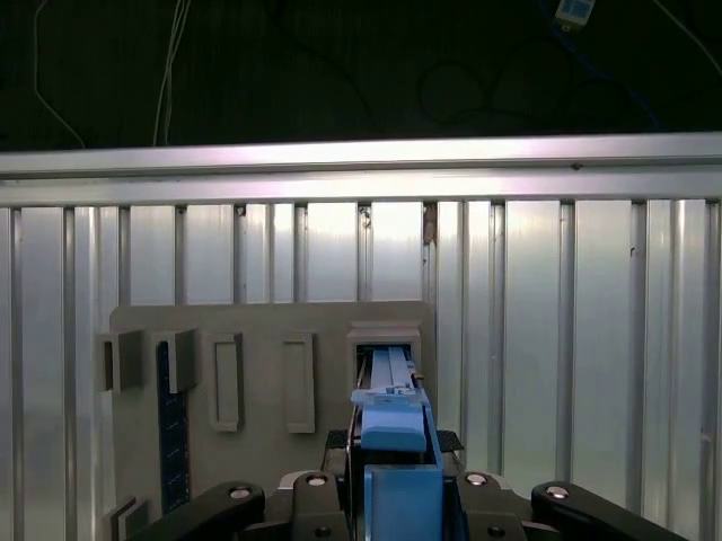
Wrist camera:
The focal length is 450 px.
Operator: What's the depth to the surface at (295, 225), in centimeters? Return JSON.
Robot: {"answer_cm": 28.1}
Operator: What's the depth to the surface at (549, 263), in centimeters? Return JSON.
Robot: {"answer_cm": 26.3}
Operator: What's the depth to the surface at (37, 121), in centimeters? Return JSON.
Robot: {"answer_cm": 117.7}
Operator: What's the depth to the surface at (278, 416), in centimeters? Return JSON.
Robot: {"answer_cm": 27.2}
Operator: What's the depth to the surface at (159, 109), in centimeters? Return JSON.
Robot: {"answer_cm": 113.3}
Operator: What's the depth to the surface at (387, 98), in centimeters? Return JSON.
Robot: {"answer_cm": 106.8}
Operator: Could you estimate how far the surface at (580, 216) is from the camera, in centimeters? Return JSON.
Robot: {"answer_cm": 26.1}
